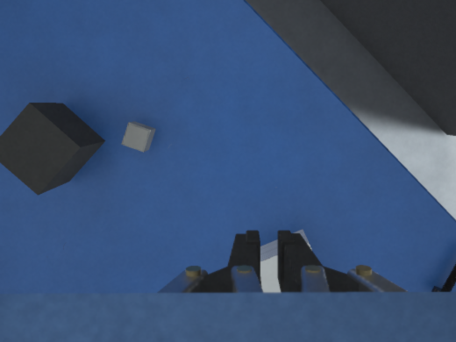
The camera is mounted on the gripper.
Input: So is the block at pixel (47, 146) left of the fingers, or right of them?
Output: That's left.
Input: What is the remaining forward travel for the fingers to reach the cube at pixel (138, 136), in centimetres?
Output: 16.0 cm in the pointing direction.
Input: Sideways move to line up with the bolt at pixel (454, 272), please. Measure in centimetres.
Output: It comes to 18.3 cm to the right.
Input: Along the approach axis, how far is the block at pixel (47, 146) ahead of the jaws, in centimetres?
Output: About 12.9 cm.
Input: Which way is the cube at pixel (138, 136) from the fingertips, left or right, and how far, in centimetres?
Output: That's 10.1 cm to the left.
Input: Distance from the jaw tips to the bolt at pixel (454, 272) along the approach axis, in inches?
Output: Approximately 7.0 in.
